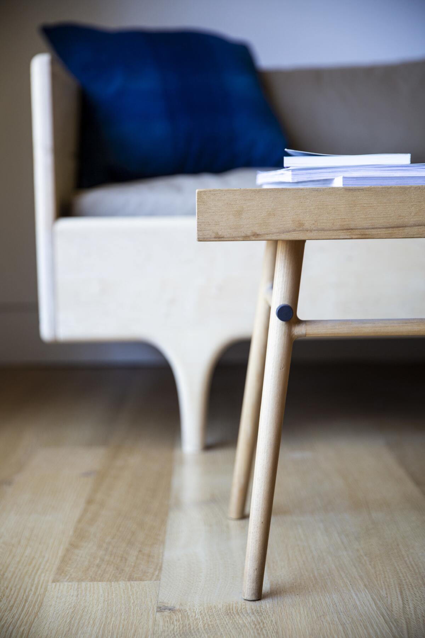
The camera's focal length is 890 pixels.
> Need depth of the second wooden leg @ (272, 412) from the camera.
That's 100.8 cm.
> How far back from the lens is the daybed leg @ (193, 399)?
I'd estimate 142.2 cm.
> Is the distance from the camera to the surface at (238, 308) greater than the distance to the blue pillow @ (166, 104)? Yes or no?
no
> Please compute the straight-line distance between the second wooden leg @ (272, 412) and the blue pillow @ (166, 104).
Around 79.8 cm.
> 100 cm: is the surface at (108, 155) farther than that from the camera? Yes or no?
yes
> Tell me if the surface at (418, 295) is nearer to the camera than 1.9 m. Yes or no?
yes
